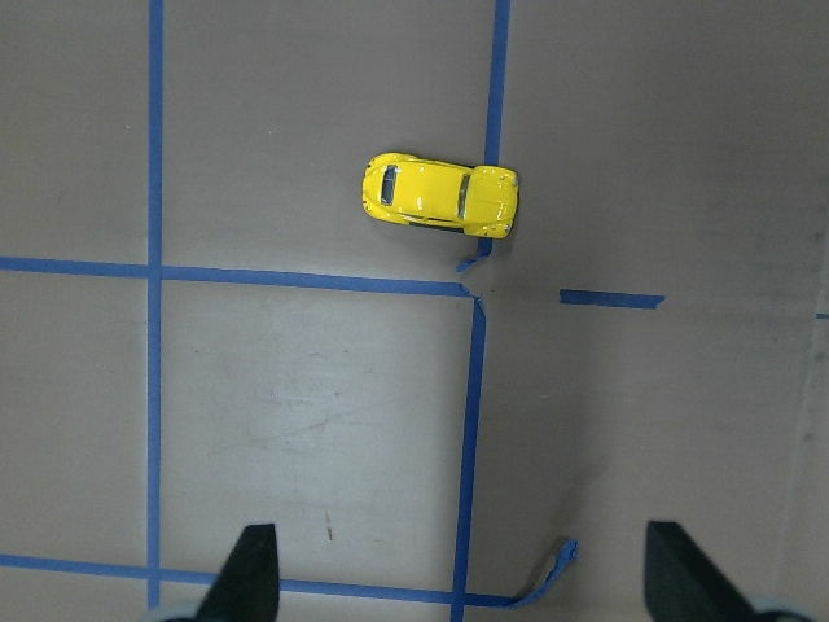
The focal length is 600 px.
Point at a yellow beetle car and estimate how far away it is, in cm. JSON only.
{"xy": [407, 188], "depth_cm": 39.2}
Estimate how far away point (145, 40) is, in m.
0.423
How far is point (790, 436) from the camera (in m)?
0.437
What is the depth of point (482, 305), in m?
0.436
